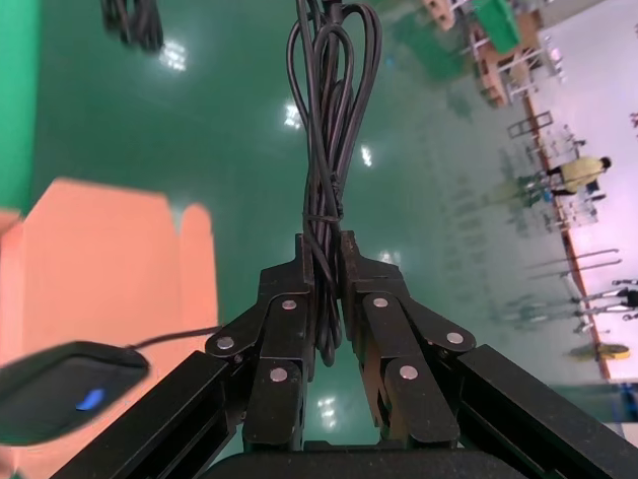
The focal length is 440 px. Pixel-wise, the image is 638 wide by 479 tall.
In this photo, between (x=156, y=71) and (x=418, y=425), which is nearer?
(x=418, y=425)

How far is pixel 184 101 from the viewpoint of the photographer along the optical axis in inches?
28.60

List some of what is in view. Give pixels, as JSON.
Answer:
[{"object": "thin cord", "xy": [327, 126]}]

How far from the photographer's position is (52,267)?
419mm

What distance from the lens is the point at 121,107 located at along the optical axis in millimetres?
621

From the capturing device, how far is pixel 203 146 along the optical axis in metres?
0.73

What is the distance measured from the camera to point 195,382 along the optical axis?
3.43 inches

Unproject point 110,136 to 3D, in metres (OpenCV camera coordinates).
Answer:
(-0.288, -0.141, 0.593)

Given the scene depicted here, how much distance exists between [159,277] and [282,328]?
0.44 metres

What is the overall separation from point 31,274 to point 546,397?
44.8 centimetres

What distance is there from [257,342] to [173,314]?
44.1 centimetres

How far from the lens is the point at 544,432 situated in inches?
3.11

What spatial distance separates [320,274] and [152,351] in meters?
0.39

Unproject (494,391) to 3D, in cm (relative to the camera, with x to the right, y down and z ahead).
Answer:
(3.4, 3.0, 8.8)

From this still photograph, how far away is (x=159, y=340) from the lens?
0.48m

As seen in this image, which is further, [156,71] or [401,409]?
[156,71]

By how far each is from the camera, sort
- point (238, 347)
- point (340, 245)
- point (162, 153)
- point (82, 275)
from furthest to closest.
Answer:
point (162, 153) > point (82, 275) > point (340, 245) > point (238, 347)

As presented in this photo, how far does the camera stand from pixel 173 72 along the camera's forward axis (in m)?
0.73
